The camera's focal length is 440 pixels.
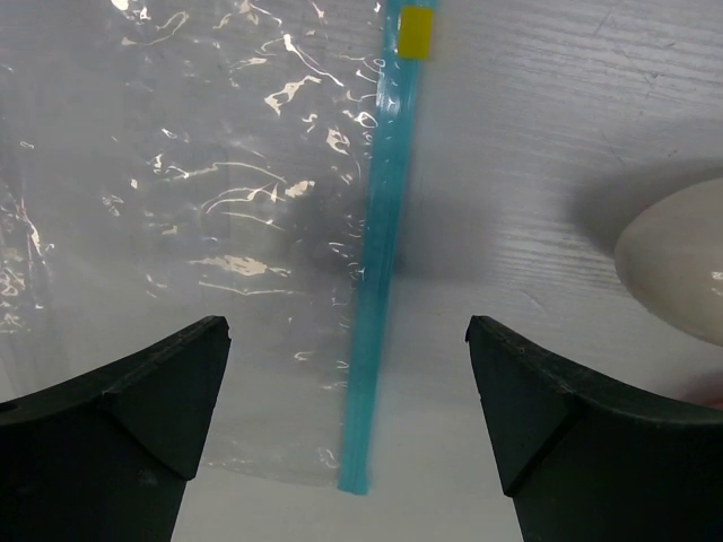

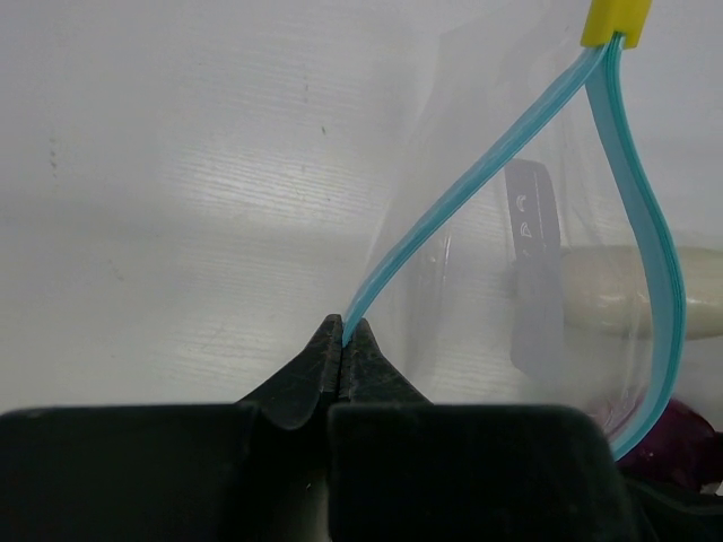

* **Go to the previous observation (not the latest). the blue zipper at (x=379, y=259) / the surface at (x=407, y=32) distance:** 8.0 centimeters
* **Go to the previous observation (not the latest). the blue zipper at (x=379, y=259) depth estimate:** 17.7 centimeters
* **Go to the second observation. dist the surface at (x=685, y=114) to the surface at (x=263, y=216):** 28.7 centimeters
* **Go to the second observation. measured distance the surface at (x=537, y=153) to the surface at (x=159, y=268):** 26.3 centimeters
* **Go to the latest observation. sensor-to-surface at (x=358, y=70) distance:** 28.5 centimeters
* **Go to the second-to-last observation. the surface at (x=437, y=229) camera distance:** 16.8 centimeters
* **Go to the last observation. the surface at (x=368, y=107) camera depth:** 28.7 centimeters
